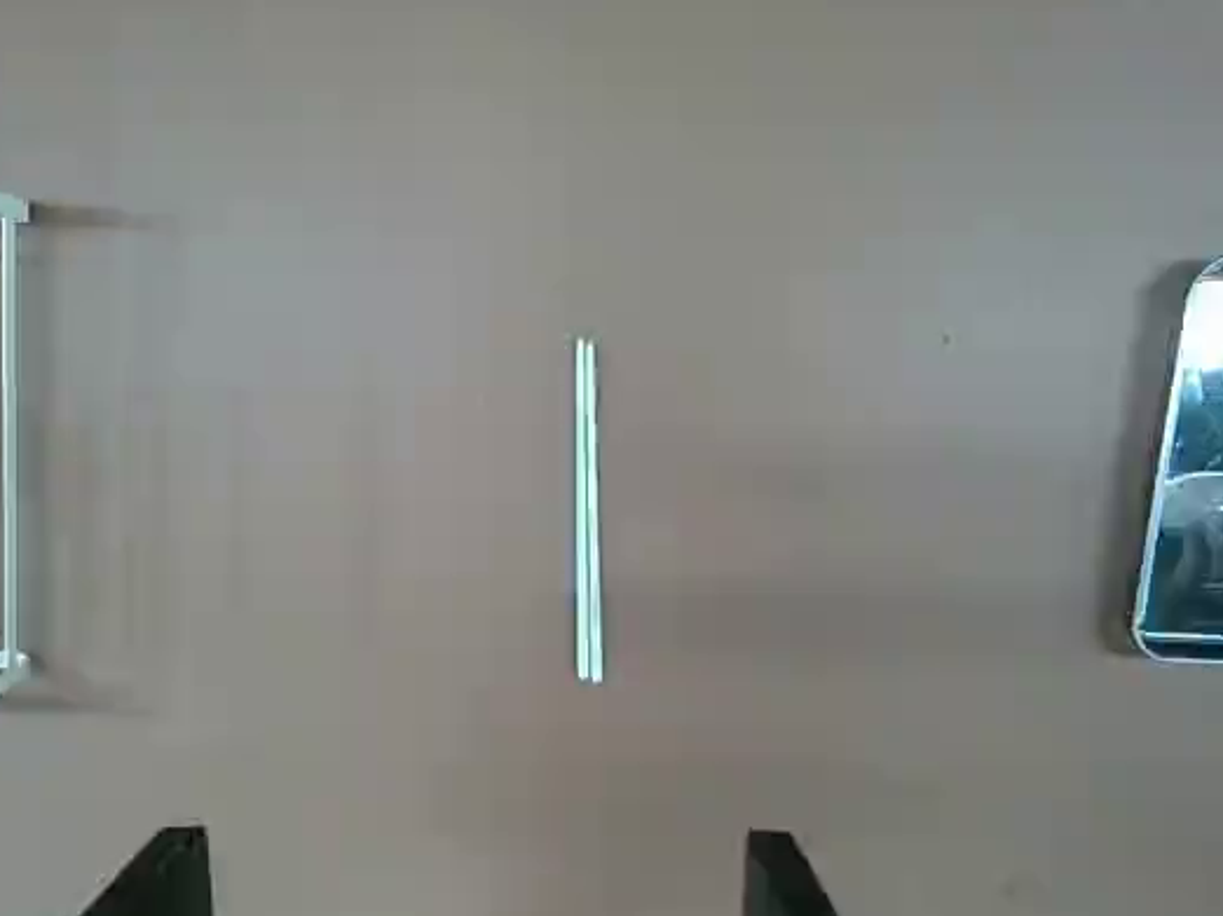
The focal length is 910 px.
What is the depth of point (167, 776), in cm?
63.9
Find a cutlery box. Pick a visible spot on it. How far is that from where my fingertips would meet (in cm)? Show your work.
Where the fingertips would meet: pixel (483, 844), depth ≈ 15.6 cm
Cutlery box: pixel (1212, 467), depth ≈ 59.5 cm
Ahead = object depth - fingertip depth = 59.5 - 15.6 = 43.9 cm
Right of the fingertips ≈ 45.9 cm
Down from the fingertips ≈ -10.5 cm
Total distance = √(ahead² + right² + down²) = √(43.9² + 45.9² + (-10.5)²) = 64.4 cm
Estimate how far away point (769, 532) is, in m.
0.610
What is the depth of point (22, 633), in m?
0.622
